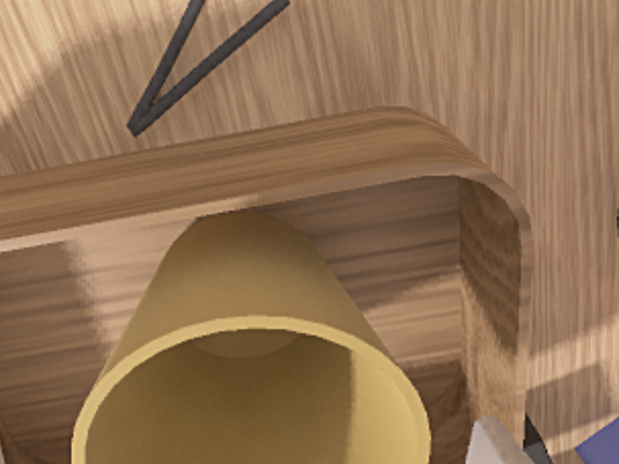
From the look of it, the cup at <248, 413> is 20.6 centimetres from the camera.
The depth of point <50, 330> is 21.7 centimetres.
Seen from the camera, point <287, 370> lies at a depth of 21.8 centimetres.
As the crow flies, the bin at <80, 295> to the cup at <248, 413> is 7.0 centimetres.
The range from the camera to the bin at <80, 295> is 21.3 centimetres.
